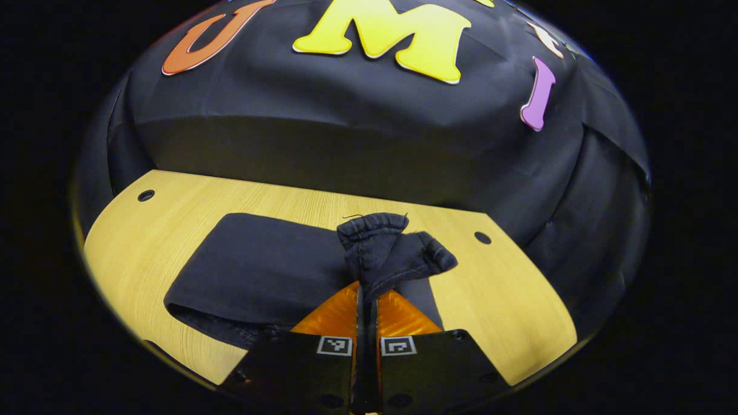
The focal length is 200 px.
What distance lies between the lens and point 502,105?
33.6 centimetres

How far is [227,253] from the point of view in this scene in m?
0.19

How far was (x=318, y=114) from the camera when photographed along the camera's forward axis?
0.32 meters

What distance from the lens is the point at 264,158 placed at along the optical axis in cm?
36.3

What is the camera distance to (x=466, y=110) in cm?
34.2

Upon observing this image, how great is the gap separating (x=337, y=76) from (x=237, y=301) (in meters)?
0.41

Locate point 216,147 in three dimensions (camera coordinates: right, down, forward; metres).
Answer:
(-0.344, -0.152, 0.319)

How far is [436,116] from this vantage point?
34.7 centimetres

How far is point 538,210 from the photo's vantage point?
621 millimetres

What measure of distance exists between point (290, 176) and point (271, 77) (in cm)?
25.4

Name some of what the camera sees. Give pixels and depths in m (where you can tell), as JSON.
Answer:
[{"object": "dark jeans", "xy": [258, 270], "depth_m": 0.191}, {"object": "tabletop", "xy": [145, 195]}, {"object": "wooden table", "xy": [507, 300], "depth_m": 0.273}]

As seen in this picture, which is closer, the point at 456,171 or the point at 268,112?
the point at 268,112

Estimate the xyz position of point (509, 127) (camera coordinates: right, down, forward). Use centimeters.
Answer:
(37.4, -24.4, 37.5)

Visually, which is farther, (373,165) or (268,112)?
(373,165)

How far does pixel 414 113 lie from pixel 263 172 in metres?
0.36

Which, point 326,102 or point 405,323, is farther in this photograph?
point 326,102

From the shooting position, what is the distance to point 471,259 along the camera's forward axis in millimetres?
363

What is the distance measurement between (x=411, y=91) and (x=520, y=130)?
1.154 ft
